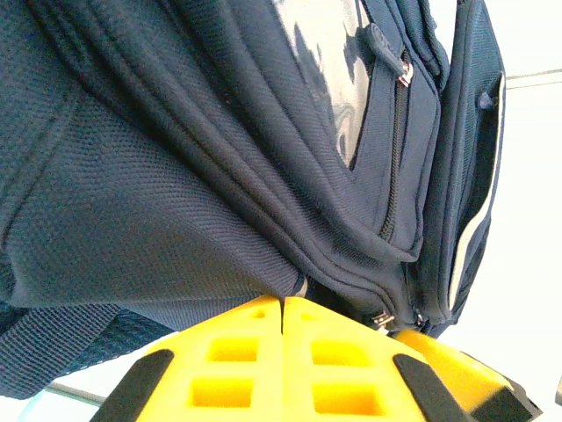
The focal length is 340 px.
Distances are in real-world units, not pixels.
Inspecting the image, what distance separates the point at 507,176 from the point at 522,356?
31.1cm

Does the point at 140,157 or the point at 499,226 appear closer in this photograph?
the point at 140,157

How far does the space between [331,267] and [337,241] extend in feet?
0.034

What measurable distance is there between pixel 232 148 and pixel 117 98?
0.027 meters

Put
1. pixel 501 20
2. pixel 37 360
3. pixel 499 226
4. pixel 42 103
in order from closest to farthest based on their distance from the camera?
pixel 42 103, pixel 37 360, pixel 501 20, pixel 499 226

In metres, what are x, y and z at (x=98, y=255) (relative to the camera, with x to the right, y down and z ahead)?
(-0.039, 0.010, 0.073)

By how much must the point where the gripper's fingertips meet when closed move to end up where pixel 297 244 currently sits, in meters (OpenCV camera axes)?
(0.004, -0.020, 0.005)

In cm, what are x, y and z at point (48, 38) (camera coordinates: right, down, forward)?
(-4.2, -3.1, 6.2)

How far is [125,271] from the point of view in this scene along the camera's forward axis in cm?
7.6

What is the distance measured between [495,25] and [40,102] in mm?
595

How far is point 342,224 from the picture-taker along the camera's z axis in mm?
111

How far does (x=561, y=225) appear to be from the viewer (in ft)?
1.826

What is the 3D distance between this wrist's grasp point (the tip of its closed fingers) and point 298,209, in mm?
31

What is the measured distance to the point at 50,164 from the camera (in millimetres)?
63

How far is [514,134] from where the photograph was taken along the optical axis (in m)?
0.619

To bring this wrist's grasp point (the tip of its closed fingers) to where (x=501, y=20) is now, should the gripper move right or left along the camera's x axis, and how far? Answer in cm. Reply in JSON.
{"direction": "right", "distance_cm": 30.9}

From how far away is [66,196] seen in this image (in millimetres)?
66

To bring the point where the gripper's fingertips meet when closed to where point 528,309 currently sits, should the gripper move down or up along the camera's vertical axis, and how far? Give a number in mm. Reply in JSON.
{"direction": "down", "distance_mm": 139}

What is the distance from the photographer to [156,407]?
5.0cm

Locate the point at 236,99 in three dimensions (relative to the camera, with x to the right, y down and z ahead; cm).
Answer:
(-1.0, -2.7, 8.4)

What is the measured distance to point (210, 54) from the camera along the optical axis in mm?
76

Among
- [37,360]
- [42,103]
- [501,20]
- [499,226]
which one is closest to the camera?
[42,103]

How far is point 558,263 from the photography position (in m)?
0.552

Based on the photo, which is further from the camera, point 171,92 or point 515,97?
point 515,97

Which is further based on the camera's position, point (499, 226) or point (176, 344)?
point (499, 226)

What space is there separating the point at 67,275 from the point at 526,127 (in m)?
0.743
